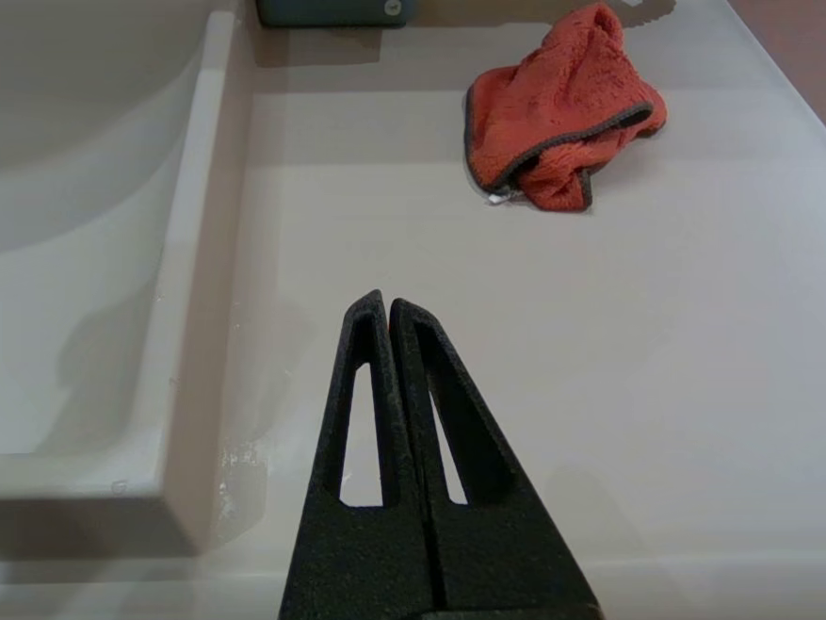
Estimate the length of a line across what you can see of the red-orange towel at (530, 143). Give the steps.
Real size ≈ 11.3 cm
Edges: (474, 183), (636, 69)
Size in the image = √((636 - 474)² + (183 - 69)²) = 198 px
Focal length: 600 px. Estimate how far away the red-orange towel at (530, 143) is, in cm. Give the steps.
Depth = focal length × real size / size in the image = 600 × 11.3 / 198 = 34.2 cm
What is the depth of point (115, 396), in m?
0.29
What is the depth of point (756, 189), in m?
0.34
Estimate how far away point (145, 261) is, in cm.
33.9
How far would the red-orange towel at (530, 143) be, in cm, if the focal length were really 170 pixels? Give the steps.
Depth = focal length × real size / size in the image = 170 × 11.3 / 198 = 9.7 cm
